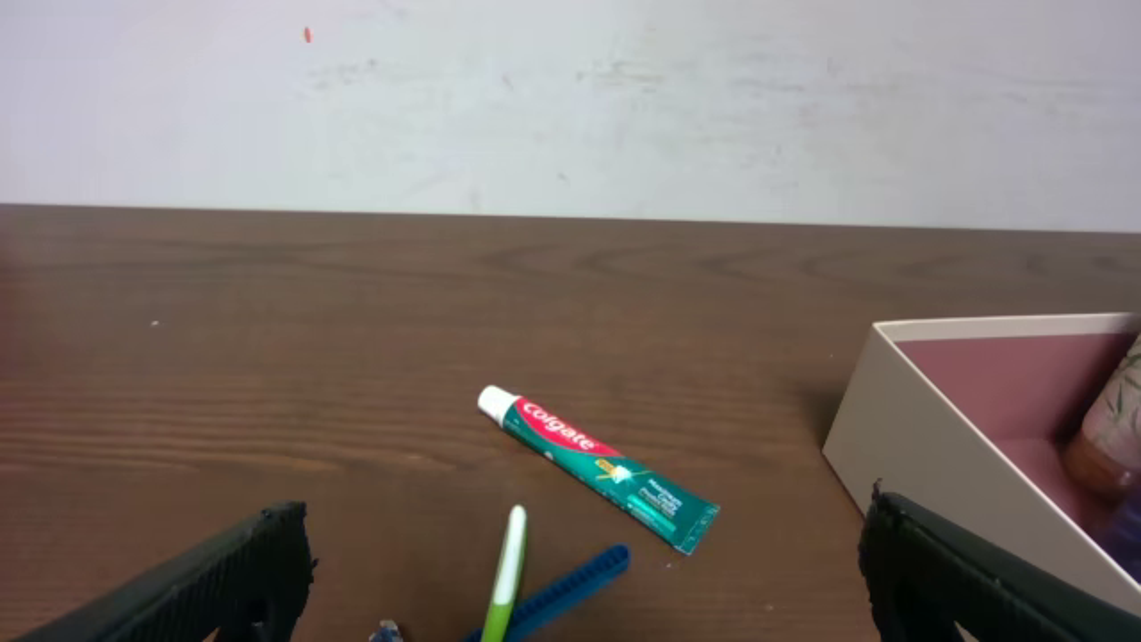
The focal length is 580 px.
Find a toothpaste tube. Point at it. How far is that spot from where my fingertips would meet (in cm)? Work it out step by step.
Where the fingertips would meet: pixel (568, 527), depth ≈ 9.5 cm
Toothpaste tube: pixel (648, 496), depth ≈ 28.9 cm
Ahead = object depth - fingertip depth = 28.9 - 9.5 = 19.4 cm
Right of the fingertips ≈ 3.8 cm
Down from the fingertips ≈ 5.3 cm
Total distance = √(ahead² + right² + down²) = √(19.4² + 3.8² + 5.3²) = 20.5 cm
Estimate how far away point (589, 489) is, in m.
0.307
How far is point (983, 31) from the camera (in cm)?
52.8
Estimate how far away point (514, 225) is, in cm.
58.4
